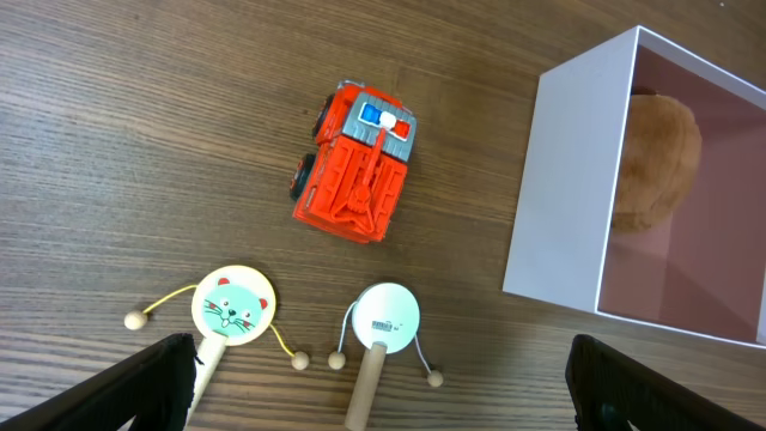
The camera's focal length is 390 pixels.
In the wrist camera view, aligning the jaws with the brown plush located at x=663, y=138 takes a move of 0.198 metres to the right and 0.002 metres up.
Aligning the TCP with the red toy truck located at x=347, y=184 requires a shift to the left.
The approach depth from the fingertips to the brown plush located at x=663, y=138 is about 0.198 metres.
